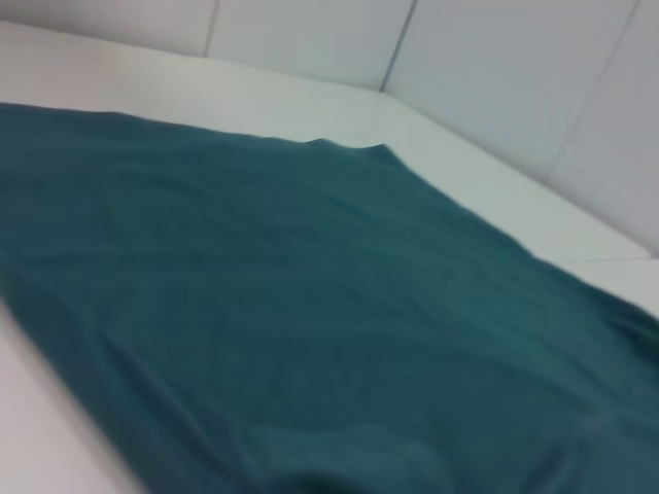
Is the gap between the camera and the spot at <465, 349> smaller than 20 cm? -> no
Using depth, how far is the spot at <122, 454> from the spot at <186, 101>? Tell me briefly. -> Roughly 54.4 cm in a straight line.
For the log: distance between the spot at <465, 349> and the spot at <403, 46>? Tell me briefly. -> It comes to 88.7 cm.
